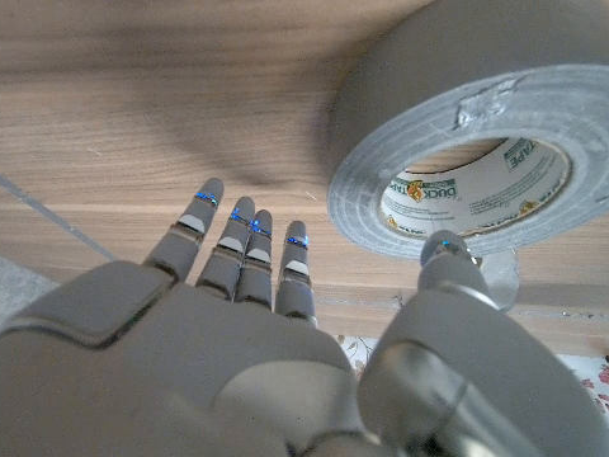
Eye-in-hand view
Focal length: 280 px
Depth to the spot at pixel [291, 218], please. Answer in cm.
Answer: The spot at pixel [291, 218] is at a depth of 26.4 centimeters.
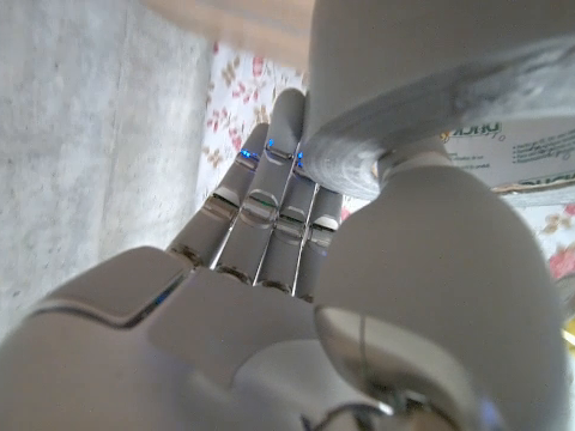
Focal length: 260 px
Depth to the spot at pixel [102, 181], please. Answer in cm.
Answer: The spot at pixel [102, 181] is at a depth of 56.2 centimeters.
